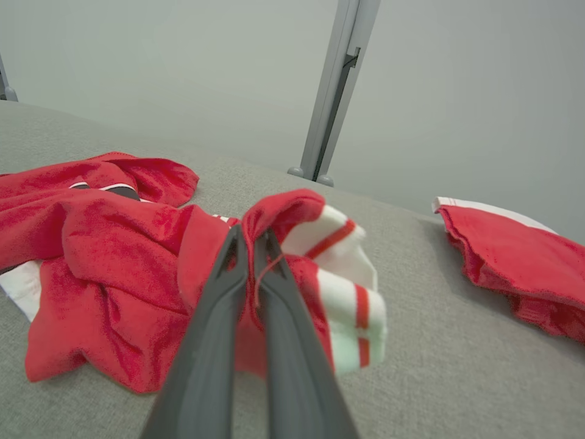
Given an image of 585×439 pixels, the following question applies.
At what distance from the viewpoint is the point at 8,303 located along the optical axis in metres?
0.158

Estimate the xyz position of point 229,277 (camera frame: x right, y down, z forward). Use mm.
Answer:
(-17, 15, 76)

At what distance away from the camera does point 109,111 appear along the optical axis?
74.6 cm

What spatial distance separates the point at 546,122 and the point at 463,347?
49.9 centimetres

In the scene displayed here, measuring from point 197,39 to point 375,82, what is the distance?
0.372m

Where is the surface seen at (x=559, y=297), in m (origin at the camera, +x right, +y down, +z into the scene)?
(0.183, 0.054, 0.222)

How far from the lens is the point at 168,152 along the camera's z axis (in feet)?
1.232

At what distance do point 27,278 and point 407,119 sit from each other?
60.3cm

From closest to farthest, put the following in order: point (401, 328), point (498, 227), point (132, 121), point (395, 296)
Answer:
point (401, 328) → point (395, 296) → point (498, 227) → point (132, 121)

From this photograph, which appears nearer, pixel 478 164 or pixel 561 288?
pixel 561 288

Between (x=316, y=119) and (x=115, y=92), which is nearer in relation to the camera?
(x=316, y=119)

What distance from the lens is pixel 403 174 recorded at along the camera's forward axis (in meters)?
0.631

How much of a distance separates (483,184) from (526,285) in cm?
43.3

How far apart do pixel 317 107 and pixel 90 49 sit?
0.589 metres

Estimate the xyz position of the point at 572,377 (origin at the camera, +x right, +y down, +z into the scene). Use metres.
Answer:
(0.190, 0.107, 0.217)

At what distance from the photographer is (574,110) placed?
19.99 inches

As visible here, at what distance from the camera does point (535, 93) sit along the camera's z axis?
510 mm

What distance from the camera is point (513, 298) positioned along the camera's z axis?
0.257 m

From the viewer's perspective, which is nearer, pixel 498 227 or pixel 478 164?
pixel 498 227

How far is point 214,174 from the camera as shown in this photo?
34.1cm

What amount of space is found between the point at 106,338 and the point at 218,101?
613 millimetres

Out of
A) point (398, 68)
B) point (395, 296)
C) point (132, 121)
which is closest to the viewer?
point (395, 296)

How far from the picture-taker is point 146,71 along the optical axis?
2.161ft
